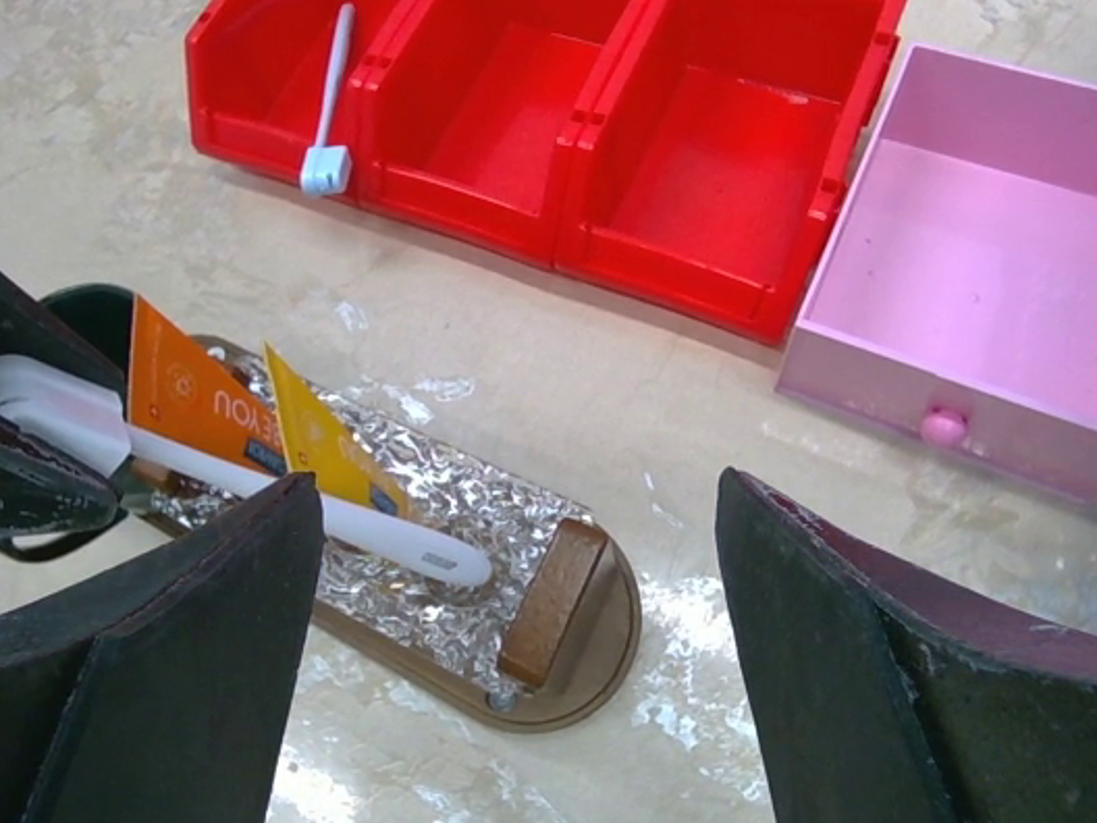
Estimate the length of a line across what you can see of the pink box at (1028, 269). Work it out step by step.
Physical span ≈ 18.2 cm
Opposite edges: (961, 454), (1096, 88)
Apparent span = √((1096 − 961)² + (454 − 88)²) = 390 px
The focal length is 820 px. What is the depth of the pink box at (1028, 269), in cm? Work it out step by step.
Depth = focal length × physical span ÷ apparent span = 820 × 18.2 ÷ 390 = 38.3 cm
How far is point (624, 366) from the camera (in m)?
0.429
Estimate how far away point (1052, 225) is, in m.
0.419
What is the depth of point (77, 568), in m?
0.432
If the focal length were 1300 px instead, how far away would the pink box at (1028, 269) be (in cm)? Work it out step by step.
Depth = focal length × physical span ÷ apparent span = 1300 × 18.2 ÷ 390 = 60.7 cm
